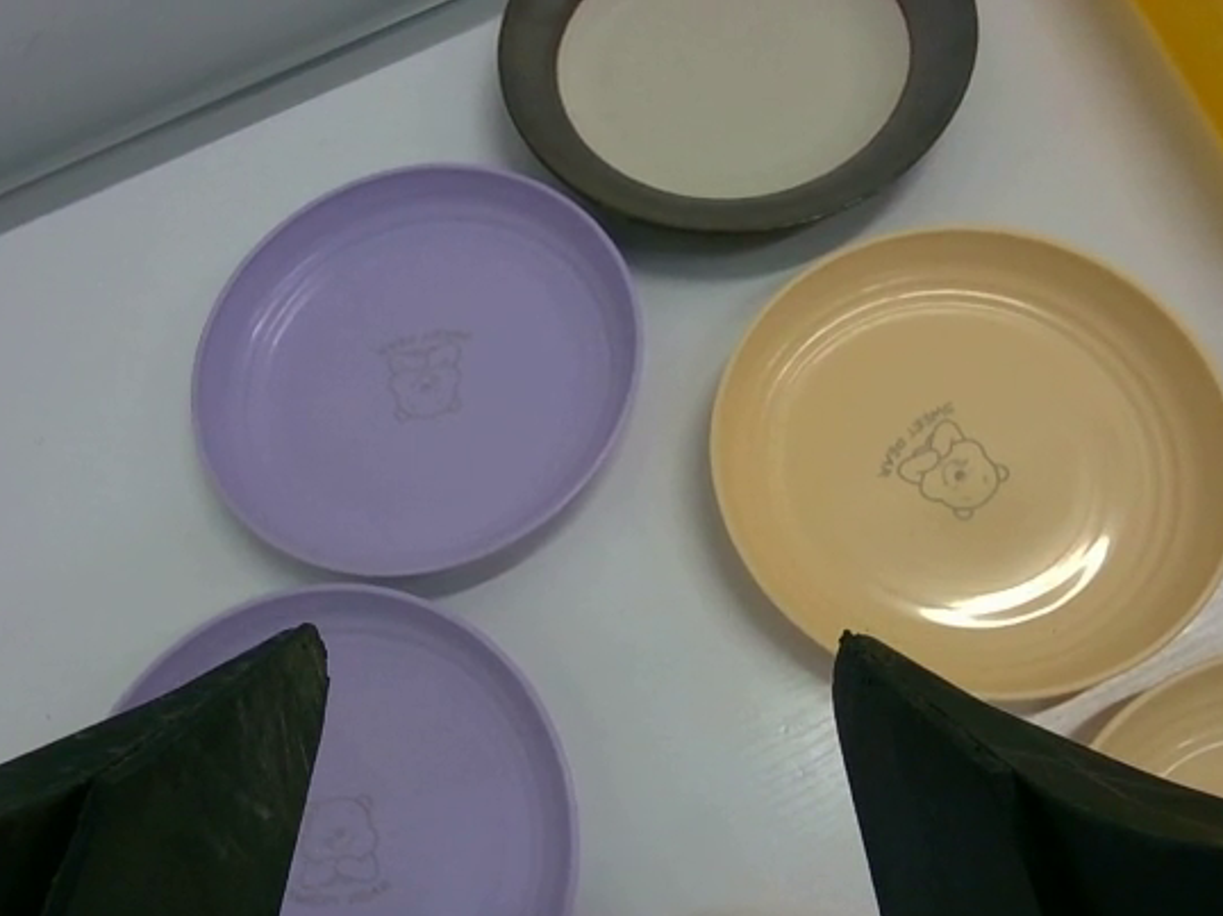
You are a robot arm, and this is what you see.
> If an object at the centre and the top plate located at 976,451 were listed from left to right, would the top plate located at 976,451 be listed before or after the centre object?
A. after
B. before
A
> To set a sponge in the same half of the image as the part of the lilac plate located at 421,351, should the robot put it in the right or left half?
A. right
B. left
B
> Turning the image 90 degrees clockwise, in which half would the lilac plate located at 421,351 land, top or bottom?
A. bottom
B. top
B
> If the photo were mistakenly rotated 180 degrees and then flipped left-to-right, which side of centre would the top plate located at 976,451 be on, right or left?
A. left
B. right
B
